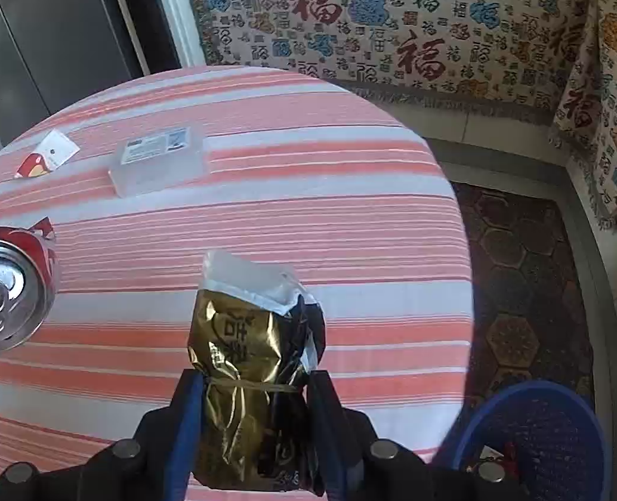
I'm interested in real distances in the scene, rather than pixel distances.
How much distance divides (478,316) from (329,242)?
59.5cm

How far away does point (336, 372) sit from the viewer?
7.86 inches

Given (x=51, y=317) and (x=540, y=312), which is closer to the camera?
(x=51, y=317)

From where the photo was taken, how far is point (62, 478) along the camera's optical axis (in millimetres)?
55

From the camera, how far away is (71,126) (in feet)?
1.38

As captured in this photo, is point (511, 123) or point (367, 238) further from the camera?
point (511, 123)

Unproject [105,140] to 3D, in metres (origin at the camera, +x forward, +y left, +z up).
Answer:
(0.381, 0.239, 0.140)

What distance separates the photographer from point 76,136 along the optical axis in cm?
40.0

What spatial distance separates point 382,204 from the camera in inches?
11.20

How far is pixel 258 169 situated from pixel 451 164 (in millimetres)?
847

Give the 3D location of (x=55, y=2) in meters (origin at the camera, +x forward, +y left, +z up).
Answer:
(0.650, 0.646, 0.714)

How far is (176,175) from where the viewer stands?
11.92 inches

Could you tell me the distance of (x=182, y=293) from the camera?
0.774ft

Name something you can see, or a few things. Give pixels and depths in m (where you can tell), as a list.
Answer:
- blue basket (552, 442)
- gold packet (249, 395): 0.096 m

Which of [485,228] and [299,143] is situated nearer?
[299,143]

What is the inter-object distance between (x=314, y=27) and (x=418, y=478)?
89.6cm

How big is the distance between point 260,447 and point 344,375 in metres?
0.11

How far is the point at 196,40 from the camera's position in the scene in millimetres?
801
